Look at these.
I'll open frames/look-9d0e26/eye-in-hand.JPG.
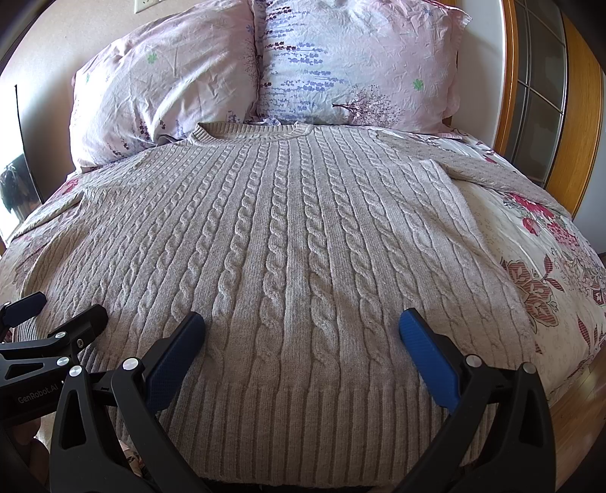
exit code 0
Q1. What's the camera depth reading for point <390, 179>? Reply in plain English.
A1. By my estimate, point <390, 179> is 22.2 centimetres from the camera.

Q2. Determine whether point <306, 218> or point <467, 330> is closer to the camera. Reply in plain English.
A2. Between point <306, 218> and point <467, 330>, the lens is nearest to point <467, 330>.

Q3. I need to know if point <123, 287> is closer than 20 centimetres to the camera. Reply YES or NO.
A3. YES.

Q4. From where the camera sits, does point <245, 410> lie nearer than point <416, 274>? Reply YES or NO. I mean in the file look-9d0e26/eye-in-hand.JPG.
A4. YES.

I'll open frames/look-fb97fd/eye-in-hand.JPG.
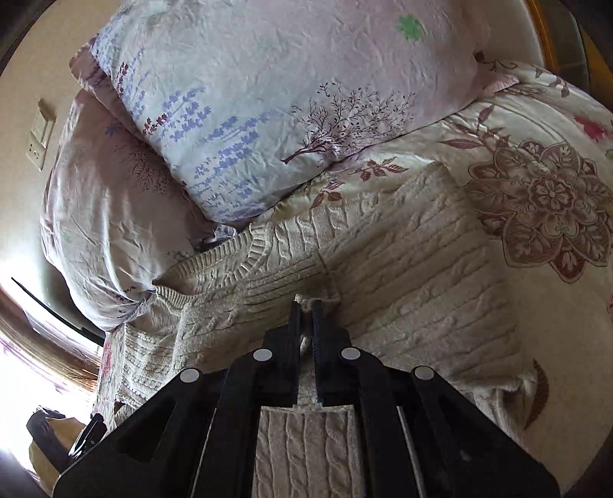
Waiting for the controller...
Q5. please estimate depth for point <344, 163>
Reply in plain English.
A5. The depth of point <344, 163> is 24.7 centimetres.

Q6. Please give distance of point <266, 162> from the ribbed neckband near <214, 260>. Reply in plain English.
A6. A string stretched from point <266, 162> to the ribbed neckband near <214, 260> would measure 14.2 centimetres.

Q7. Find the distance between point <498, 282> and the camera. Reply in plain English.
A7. Relative to the camera, point <498, 282> sits at a depth of 8.4 centimetres.

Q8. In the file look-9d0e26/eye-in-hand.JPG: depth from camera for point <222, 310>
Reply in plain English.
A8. The range from the camera to point <222, 310> is 11.5 centimetres.

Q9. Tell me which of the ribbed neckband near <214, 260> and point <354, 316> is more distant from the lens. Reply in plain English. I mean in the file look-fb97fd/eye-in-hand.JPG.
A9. As for the ribbed neckband near <214, 260> and point <354, 316>, the farther away is the ribbed neckband near <214, 260>.

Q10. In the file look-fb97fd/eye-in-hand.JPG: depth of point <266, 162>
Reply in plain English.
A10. Point <266, 162> sits 22.1 centimetres from the camera.

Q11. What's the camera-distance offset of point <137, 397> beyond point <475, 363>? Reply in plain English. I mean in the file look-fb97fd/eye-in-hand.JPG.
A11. The difference in camera distance, point <137, 397> minus point <475, 363>, is 13.7 centimetres.

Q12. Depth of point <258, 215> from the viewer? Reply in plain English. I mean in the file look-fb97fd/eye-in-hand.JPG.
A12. Measured from the camera, point <258, 215> is 28.2 centimetres away.

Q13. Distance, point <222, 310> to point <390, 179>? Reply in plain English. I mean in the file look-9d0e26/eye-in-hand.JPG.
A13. Straight-line distance, point <222, 310> to point <390, 179>: 19.9 centimetres.

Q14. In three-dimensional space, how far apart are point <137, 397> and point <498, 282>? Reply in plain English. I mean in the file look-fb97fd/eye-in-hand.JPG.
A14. Measured in 3D, the distance from point <137, 397> to point <498, 282> is 38.8 centimetres.

